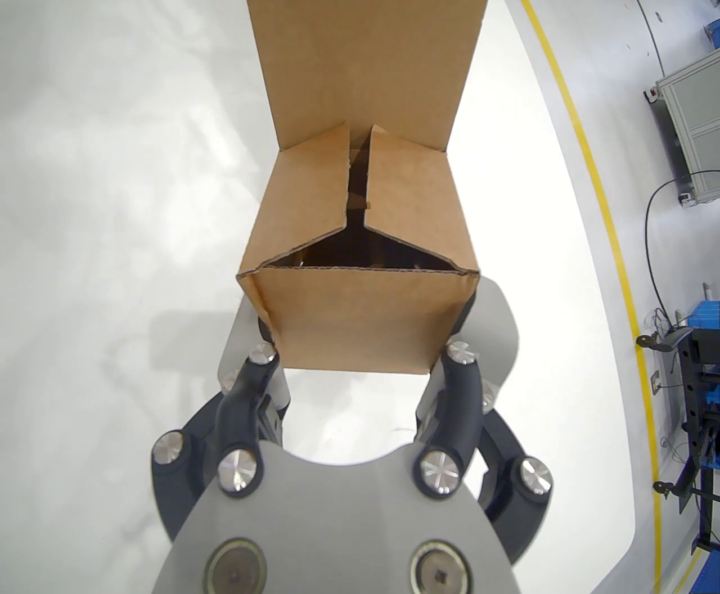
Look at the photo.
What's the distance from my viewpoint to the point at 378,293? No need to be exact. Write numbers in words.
eight centimetres

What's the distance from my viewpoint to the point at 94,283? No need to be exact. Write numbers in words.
sixteen centimetres

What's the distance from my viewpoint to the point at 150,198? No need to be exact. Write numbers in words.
eighteen centimetres

